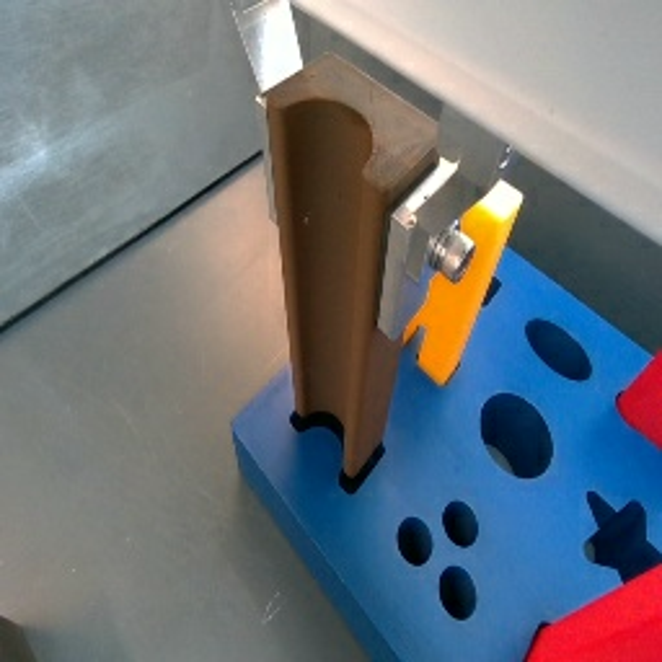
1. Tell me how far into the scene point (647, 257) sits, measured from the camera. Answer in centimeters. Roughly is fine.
approx. 31 centimetres
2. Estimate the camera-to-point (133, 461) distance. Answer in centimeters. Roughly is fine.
approx. 27 centimetres
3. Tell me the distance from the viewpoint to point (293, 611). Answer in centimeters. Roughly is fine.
approx. 23 centimetres
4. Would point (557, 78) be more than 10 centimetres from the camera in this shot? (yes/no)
no
